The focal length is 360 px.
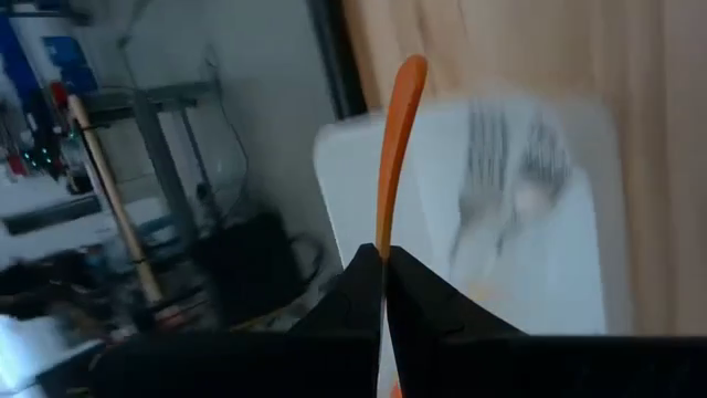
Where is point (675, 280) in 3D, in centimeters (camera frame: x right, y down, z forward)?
(15.3, 3.7, 16.9)

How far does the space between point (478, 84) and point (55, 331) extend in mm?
3169

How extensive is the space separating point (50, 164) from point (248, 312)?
1601 mm

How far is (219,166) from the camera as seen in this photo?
2729mm

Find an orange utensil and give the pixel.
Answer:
(398, 144)

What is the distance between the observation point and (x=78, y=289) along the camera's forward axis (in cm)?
247.3

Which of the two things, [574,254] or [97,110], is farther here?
[97,110]

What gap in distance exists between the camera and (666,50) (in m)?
0.15

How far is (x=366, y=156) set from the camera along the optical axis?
8.07 inches

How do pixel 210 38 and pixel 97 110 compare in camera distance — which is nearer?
pixel 97 110

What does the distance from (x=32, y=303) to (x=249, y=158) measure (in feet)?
5.73

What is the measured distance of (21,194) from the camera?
9.660ft

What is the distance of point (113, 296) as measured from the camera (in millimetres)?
2488

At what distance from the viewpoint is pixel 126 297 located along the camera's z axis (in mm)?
2503

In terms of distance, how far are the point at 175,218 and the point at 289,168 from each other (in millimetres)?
872

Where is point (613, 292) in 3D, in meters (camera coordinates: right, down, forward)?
(0.138, 0.048, 0.190)

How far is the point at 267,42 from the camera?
1.84 m
